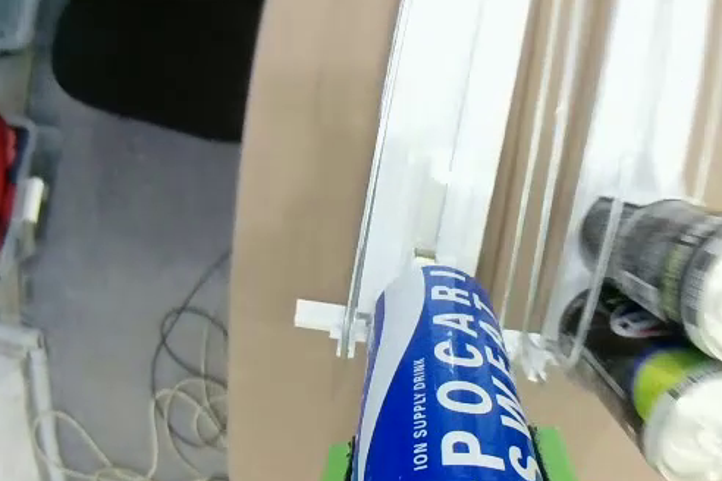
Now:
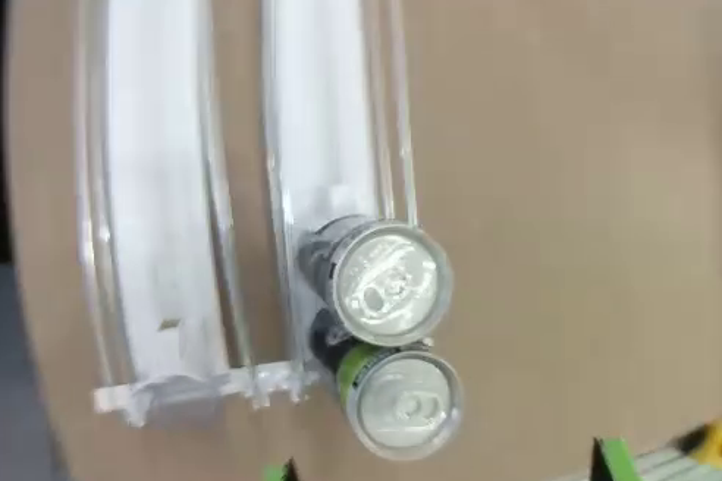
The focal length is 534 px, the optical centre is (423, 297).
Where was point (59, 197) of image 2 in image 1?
[329, 76]
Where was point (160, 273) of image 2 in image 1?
[427, 196]
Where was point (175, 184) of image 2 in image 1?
[472, 104]
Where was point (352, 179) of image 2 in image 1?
[654, 164]
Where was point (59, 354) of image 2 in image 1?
[272, 248]
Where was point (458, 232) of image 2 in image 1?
out of view
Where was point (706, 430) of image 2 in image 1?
out of view
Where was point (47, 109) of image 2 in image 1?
out of view
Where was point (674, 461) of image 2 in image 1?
out of view
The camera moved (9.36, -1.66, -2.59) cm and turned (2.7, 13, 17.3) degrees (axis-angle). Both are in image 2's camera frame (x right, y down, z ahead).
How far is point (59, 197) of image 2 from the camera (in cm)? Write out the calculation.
In image 1: (329, 76)
Lens distortion: too large to triangulate
Estimated depth ≈ 29.9 cm
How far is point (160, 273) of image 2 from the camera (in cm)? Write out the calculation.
In image 1: (427, 196)
Lens distortion: too large to triangulate
Estimated depth ≈ 32.8 cm
